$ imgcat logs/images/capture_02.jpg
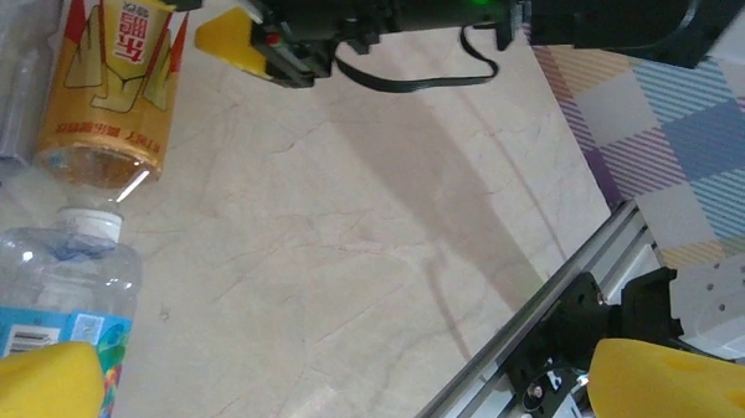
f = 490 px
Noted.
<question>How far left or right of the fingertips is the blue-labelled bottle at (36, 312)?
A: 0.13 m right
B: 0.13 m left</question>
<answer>B: 0.13 m left</answer>
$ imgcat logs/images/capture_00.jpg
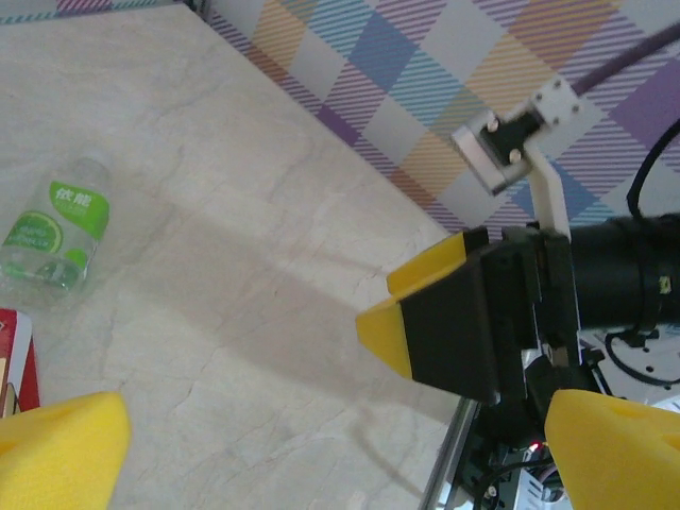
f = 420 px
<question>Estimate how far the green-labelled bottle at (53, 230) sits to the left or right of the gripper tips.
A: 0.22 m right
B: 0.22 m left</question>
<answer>B: 0.22 m left</answer>
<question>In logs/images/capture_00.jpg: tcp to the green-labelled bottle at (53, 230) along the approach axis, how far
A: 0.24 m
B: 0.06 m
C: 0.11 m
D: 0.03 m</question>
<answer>A: 0.24 m</answer>
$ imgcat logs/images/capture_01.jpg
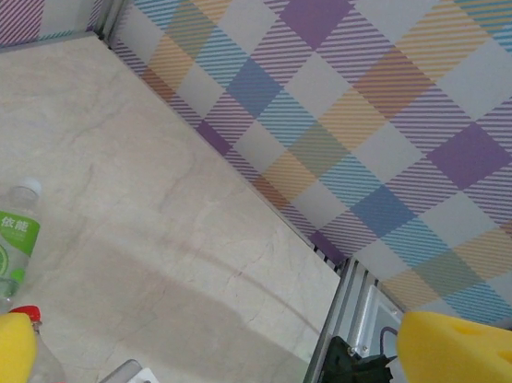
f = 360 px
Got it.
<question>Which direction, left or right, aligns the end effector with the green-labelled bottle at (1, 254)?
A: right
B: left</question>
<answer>B: left</answer>
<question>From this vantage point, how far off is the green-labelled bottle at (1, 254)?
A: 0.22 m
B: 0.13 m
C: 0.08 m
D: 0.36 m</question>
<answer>D: 0.36 m</answer>
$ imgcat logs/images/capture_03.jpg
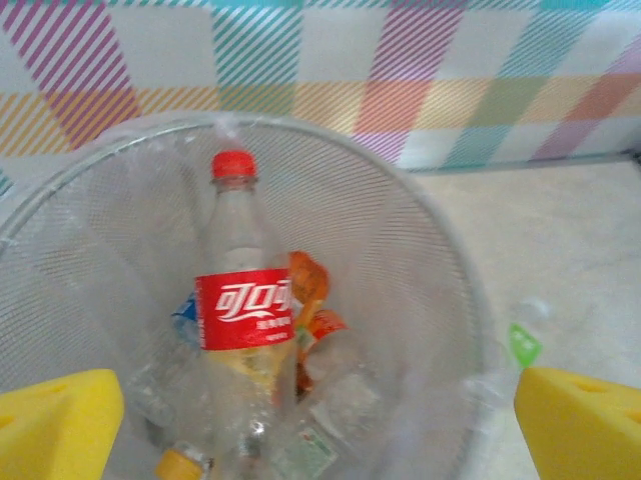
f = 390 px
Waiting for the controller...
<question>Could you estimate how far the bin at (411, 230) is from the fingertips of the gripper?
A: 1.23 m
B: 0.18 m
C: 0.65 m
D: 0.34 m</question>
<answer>B: 0.18 m</answer>
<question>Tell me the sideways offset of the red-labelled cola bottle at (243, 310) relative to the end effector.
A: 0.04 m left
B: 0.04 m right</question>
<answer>A: 0.04 m left</answer>
